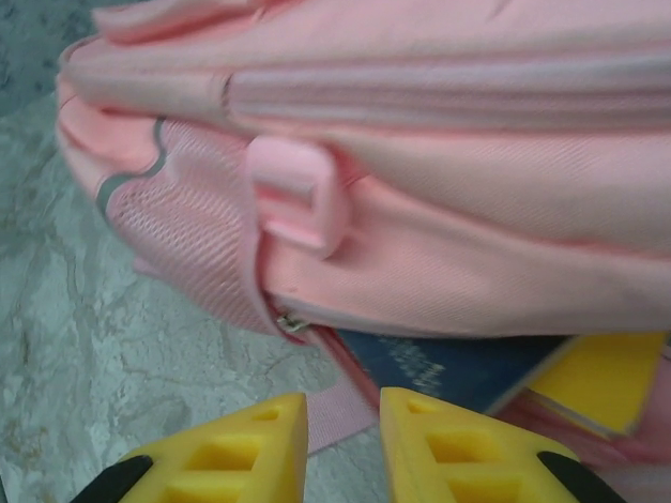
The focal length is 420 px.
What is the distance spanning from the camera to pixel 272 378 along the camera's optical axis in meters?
0.21

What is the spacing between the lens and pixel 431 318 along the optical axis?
11.4cm

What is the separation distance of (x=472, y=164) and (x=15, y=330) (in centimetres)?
30.6

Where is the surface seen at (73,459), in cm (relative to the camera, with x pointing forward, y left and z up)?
(20.5, 12.9, -10.3)

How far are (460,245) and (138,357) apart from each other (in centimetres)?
20.4

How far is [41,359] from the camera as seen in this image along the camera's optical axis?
251 mm

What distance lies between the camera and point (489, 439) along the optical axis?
0.225 ft

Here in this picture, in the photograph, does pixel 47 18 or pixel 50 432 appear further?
pixel 47 18

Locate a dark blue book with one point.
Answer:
(444, 364)

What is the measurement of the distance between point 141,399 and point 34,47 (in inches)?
21.71

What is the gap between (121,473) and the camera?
6.0cm

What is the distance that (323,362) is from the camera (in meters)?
0.21

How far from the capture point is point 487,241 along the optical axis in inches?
4.02

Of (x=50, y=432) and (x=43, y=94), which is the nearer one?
(x=50, y=432)

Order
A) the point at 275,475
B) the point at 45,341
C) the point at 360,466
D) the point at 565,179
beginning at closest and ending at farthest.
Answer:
the point at 275,475 → the point at 565,179 → the point at 360,466 → the point at 45,341

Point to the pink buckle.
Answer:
[300,192]

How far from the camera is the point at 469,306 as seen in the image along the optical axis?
108 mm

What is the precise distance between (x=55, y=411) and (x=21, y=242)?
174 millimetres

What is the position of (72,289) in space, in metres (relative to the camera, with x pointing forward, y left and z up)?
(0.285, 0.180, -0.026)
